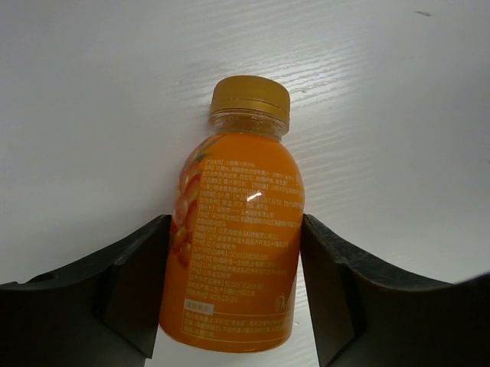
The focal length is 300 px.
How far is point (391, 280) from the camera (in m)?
0.068
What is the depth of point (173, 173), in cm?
17.0
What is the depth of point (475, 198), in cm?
20.0
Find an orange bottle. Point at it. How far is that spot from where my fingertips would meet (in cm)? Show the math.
Where the fingertips would meet: at (235, 220), depth ≈ 14.9 cm
Orange bottle: at (230, 288), depth ≈ 11.0 cm
Ahead = object depth - fingertip depth = 11.0 - 14.9 = -3.9 cm
Right of the fingertips ≈ 0.0 cm
Down from the fingertips ≈ 2.1 cm
Distance = √(ahead² + right² + down²) = √((-3.9)² + 0.0² + 2.1²) = 4.4 cm
